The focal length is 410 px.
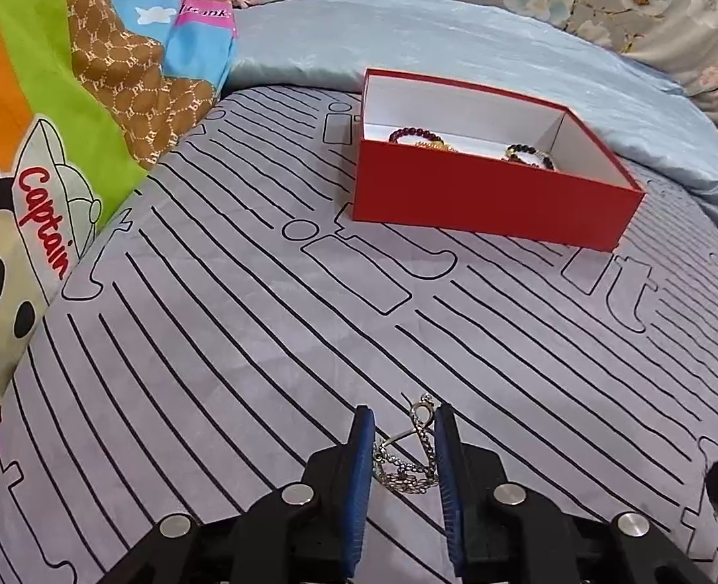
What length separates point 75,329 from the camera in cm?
20.6

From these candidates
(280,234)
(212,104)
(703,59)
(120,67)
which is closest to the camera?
(280,234)

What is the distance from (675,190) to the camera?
44.1 cm

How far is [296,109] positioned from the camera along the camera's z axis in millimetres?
427

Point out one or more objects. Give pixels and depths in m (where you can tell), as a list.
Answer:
- pale blue blanket [469, 40]: 0.686 m
- dark purple bead bracelet [411, 132]
- striped lilac bedsheet [244, 358]: 0.210 m
- silver chain bracelet [403, 464]
- open red box [495, 199]: 0.273 m

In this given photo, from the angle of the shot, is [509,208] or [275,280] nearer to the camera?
[275,280]

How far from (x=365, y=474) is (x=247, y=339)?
143 mm

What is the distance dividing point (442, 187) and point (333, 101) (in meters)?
0.249

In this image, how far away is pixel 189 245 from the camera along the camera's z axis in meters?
0.262

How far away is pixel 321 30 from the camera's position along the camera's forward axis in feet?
1.901

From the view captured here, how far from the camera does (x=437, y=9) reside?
89.3 centimetres

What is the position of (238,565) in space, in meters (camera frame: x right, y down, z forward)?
(-0.022, 0.047, 0.057)

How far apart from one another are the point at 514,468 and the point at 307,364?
11.9 centimetres

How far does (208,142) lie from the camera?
360 mm

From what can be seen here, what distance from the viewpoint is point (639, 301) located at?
0.267m

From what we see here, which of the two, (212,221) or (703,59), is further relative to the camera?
(703,59)

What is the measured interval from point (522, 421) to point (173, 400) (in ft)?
0.601

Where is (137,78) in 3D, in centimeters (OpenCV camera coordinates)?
(-25.9, -24.3, 37.0)
